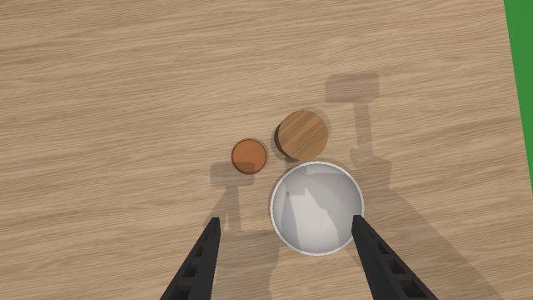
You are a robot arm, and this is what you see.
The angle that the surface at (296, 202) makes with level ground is 0 deg.
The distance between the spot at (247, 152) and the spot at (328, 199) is 5.2 inches.
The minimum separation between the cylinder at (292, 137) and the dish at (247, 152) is 0.6 inches.
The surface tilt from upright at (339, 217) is 59 deg.
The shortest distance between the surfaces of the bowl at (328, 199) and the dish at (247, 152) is 1.2 inches.
